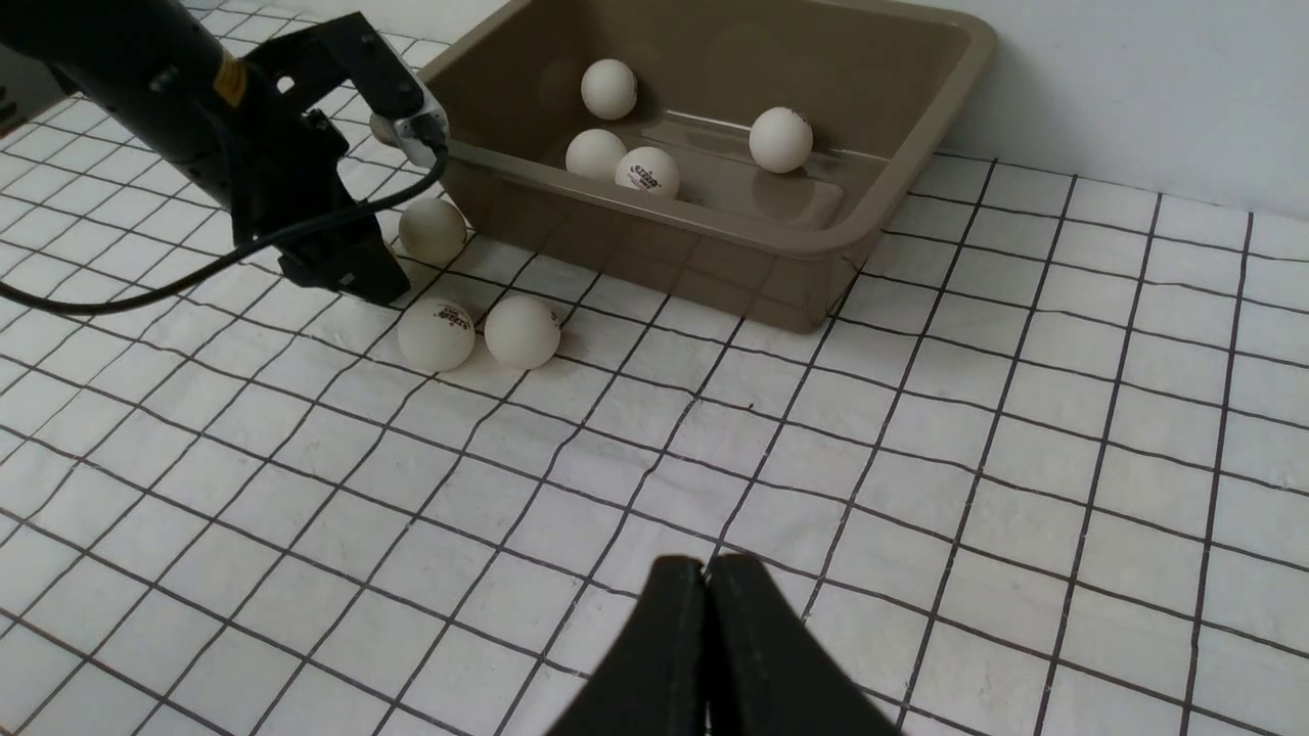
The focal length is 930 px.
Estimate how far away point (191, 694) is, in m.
0.41
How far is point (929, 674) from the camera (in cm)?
37.5
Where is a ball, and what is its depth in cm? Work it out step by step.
Position in the image: (779, 131)
Opposite edges: (780, 107), (780, 173)
Apparent span = 173 − 107 = 66 px
Actual span ≈ 4.1 cm
Depth = focal length × actual span / apparent span = 930 × 4.1 / 66 = 57.8 cm
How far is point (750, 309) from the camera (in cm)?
51.8
